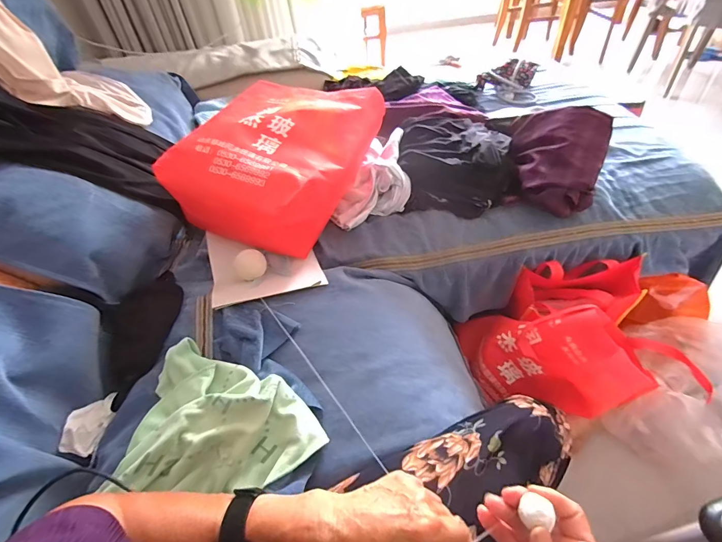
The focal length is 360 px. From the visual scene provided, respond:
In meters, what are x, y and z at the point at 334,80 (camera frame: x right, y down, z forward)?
(-0.089, -0.644, 1.236)

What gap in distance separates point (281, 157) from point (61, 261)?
38.9 centimetres

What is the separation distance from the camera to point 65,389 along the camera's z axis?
1.708ft

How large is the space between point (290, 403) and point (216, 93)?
3.633ft

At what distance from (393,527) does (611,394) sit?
53.8cm

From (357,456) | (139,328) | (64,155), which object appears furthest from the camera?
(64,155)

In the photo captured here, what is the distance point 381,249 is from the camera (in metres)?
0.73

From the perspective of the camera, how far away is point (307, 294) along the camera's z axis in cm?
62.3

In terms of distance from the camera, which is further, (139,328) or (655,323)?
(655,323)

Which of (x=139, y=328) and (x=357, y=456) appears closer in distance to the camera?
(x=357, y=456)

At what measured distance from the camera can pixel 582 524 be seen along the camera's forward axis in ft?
1.03

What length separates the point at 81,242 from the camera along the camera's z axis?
60.3 centimetres

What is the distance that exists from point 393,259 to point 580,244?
0.39m

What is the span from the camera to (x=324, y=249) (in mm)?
710

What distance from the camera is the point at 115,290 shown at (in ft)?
2.06

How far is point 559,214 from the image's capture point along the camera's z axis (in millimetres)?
721

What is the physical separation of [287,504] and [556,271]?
64.7 centimetres

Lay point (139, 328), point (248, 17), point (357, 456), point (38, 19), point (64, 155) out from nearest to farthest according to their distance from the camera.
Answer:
point (357, 456), point (139, 328), point (64, 155), point (38, 19), point (248, 17)

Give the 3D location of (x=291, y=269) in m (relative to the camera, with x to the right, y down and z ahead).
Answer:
(-0.128, -0.003, 0.681)

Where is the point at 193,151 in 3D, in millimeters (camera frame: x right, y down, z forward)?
(-307, -220, 674)

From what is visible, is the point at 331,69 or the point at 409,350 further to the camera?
the point at 331,69

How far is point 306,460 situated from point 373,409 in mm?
110

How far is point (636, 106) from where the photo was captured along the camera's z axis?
1.29 meters
